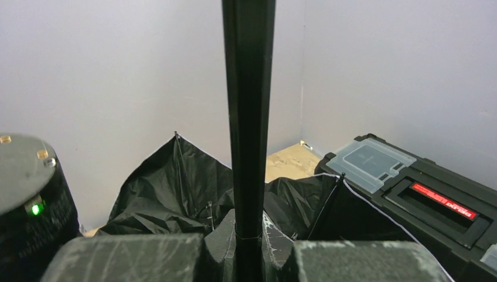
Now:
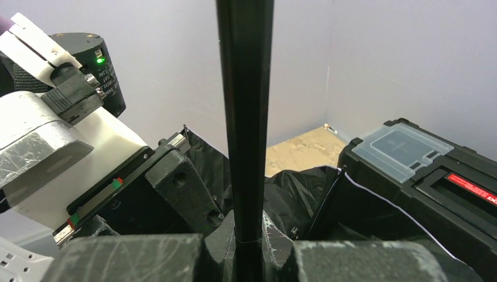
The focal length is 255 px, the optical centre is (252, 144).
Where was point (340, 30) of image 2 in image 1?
[311, 53]
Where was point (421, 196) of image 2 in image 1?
[390, 205]
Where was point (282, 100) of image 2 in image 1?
hidden
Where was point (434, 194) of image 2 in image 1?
[401, 202]
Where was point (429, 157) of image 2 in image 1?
[396, 168]
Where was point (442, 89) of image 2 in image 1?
[403, 107]
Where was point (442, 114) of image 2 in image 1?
[405, 129]
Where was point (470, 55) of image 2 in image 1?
[424, 77]
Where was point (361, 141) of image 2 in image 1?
[334, 155]
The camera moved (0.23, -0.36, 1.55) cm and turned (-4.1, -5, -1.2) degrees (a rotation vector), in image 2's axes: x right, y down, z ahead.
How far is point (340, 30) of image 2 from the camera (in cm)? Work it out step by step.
In image 1: (311, 53)
Lens distortion: small
With the camera's turn undone = (311, 53) rotated by (4.1, 5, 1.2) degrees = (339, 31)
Parallax in x = 339 − 340 = -1 px, too small to triangulate
Depth ≈ 68.9 cm
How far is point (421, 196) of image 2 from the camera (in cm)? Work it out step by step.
In image 1: (390, 205)
Lens distortion: small
With the camera's turn undone = (390, 205) rotated by (4.1, 5, 1.2) degrees = (417, 192)
Parallax in x = 417 − 421 = -4 px, too small to triangulate
Depth ≈ 36.9 cm
